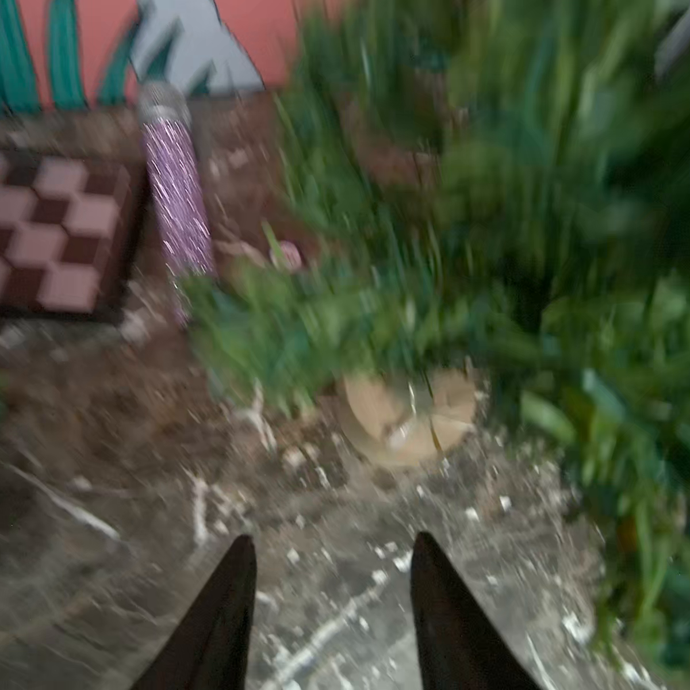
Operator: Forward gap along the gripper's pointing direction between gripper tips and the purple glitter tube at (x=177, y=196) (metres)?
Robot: Around 0.279 m to go.
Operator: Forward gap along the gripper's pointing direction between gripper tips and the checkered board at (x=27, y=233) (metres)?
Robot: Around 0.241 m to go.
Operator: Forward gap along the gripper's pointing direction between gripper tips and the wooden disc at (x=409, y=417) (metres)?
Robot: Around 0.144 m to go.
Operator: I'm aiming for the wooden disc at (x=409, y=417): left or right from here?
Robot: From what I can see, right.
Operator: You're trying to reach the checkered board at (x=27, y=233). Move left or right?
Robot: My answer: left.
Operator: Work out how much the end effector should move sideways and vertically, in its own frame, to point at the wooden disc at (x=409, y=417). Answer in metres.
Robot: Shift 0.052 m to the right and 0.074 m down.
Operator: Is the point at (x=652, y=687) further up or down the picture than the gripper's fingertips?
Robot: The point at (x=652, y=687) is further down in the picture.
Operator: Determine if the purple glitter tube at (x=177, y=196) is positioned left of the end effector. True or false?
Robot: True
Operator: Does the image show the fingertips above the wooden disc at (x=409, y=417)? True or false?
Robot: False.
